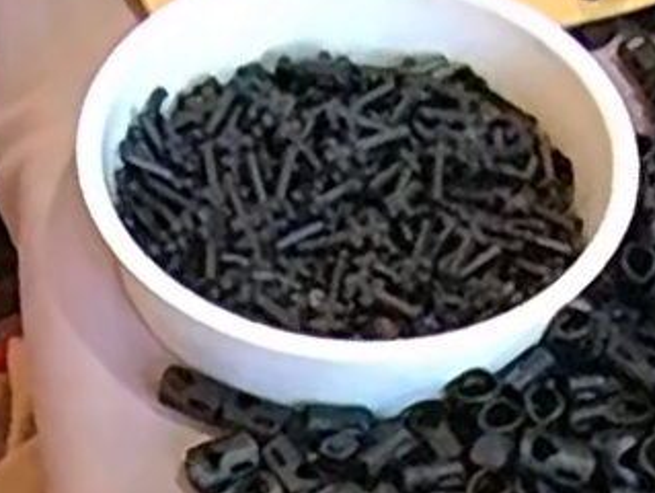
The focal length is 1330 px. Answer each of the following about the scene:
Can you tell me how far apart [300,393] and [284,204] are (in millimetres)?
72

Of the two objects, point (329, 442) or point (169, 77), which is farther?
point (169, 77)

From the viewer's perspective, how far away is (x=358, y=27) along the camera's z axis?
0.47 metres

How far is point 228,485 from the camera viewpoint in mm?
366

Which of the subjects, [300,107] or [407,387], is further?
[300,107]

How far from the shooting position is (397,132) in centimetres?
43.5

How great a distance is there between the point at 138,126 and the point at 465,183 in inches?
4.18

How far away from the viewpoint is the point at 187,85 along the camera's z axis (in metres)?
0.45

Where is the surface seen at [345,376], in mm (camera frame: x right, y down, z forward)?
(5, 36, 367)

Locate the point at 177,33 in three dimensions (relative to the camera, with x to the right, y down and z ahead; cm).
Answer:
(-5.0, -7.0, 44.1)

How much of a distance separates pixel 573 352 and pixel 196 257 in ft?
0.38

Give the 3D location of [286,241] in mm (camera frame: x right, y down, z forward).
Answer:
(-13, -2, 414)

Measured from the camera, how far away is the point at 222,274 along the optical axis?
0.40 m

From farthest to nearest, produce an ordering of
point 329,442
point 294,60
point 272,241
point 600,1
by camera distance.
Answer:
point 600,1 → point 294,60 → point 272,241 → point 329,442

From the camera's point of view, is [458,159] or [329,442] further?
[458,159]

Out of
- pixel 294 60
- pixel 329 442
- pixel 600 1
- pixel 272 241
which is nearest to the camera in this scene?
pixel 329 442

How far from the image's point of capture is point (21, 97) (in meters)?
0.49

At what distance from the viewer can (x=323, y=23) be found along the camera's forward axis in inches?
18.30

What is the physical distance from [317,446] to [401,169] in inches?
4.01

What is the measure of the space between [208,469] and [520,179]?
5.51 inches

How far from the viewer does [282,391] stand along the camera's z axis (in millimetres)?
373

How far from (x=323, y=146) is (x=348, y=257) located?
43 millimetres

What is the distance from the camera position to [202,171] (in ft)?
1.40
